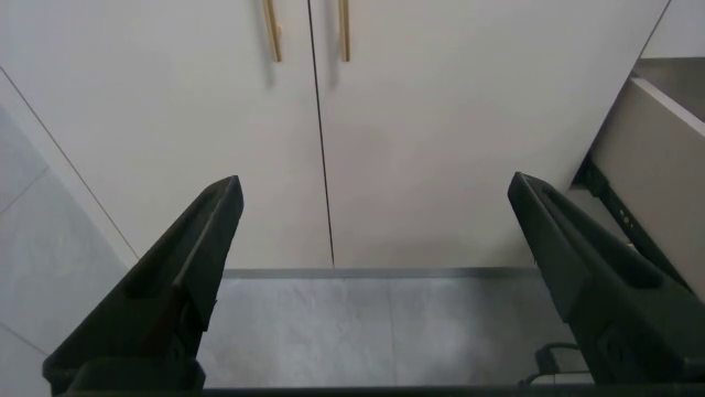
camera range to pixel (240, 325) ... 31.9 inches.
camera range to pixel (595, 152) ... 22.3 inches.
pixel (626, 86) depth ... 19.4 inches.
pixel (140, 36) distance from pixel (143, 210) ... 12.6 inches.
spatial distance pixel (626, 86) to pixel (66, 324) ... 37.3 inches.
pixel (375, 330)/pixel (66, 324) farther from lens ... Pixel (375, 330).
pixel (140, 36) depth (from camera) ... 16.5 inches.
